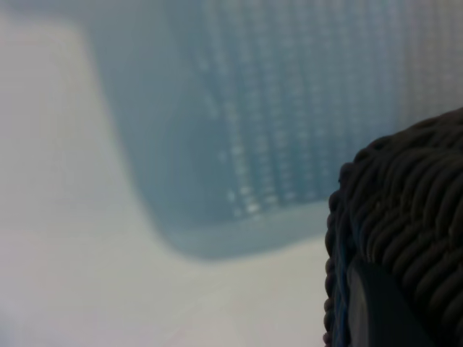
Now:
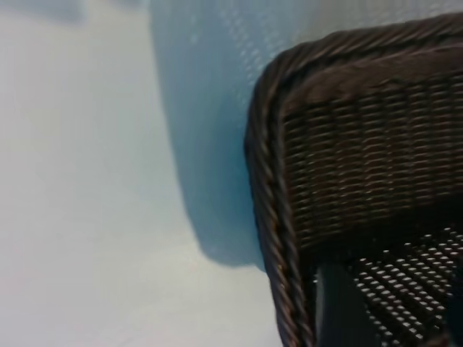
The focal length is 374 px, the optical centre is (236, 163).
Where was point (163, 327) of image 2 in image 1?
[206, 323]
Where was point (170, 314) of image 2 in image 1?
[213, 310]
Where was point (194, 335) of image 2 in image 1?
[238, 331]
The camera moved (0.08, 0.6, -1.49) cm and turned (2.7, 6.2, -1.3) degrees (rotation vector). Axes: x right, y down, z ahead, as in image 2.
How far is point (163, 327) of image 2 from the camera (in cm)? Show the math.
In image 1: (206, 323)
Lens distortion: small
With the camera's turn undone = (206, 323) rotated by (-2.7, -6.2, 1.3) degrees = (160, 346)
Shift in y = 346 - 327 = 19 px
Pixels from centre = 346 - 163 = 183 px
Depth = (focal length × move down - pixels from centre × move ahead) / shift = (374 × 0.6 - 183 × (-1.49)) / 19 = (224.4 - (-272.67)) / 19 = 497.07 / 19 = 26.2 cm
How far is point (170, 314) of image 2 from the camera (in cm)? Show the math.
In image 1: (213, 310)
Lens distortion: small
With the camera's turn undone = (213, 310) rotated by (-2.7, -6.2, 1.3) degrees = (167, 332)
Shift in y = 332 - 314 = 18 px
Pixels from centre = 332 - 163 = 169 px
Depth = (focal length × move down - pixels from centre × move ahead) / shift = (374 × 0.6 - 169 × (-1.49)) / 18 = (224.4 - (-251.81)) / 18 = 476.21 / 18 = 26.5 cm
